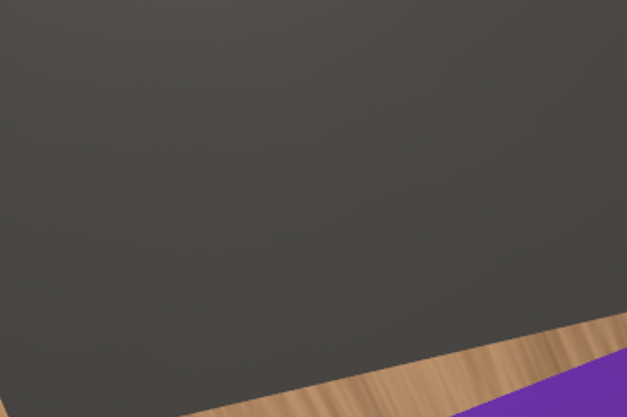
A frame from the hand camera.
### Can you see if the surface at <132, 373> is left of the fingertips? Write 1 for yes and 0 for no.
1

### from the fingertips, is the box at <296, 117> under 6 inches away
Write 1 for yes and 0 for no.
1

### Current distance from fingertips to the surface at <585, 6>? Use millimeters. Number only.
120

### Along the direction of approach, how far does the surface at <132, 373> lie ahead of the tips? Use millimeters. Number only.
88

